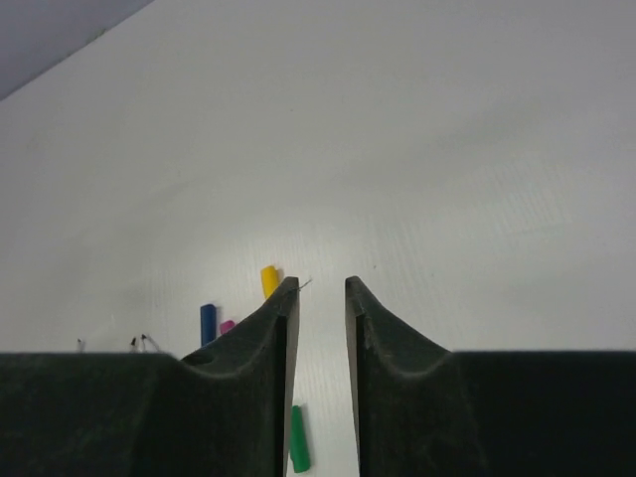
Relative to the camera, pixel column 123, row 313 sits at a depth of 37.1 cm.
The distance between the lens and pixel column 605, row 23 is 24.9 cm.
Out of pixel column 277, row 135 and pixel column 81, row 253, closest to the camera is pixel column 277, row 135.
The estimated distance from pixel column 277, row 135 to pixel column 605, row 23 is 24.6 cm.
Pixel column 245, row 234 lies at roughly 33.2 cm from the camera.
